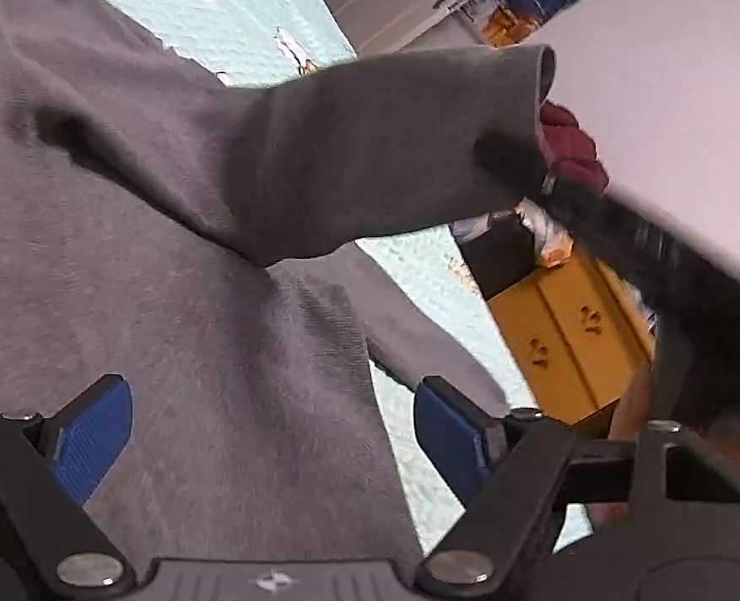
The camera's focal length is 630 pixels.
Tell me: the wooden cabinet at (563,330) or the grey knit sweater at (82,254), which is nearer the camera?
the grey knit sweater
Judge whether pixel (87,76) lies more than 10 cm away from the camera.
yes
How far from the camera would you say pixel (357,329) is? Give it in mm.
391 mm
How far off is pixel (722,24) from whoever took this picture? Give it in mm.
2010 mm
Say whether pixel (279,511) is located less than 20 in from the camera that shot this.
yes
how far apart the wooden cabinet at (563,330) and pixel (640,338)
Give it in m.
0.200 m
